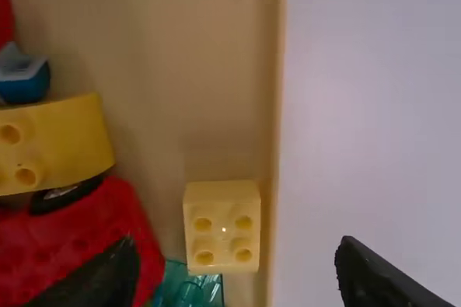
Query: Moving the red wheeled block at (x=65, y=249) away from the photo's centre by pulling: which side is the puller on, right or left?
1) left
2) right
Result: 1) left
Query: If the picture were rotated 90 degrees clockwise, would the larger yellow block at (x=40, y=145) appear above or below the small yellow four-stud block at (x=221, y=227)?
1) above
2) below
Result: 1) above
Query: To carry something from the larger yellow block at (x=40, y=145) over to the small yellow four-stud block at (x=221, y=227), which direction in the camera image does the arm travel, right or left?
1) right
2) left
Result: 1) right
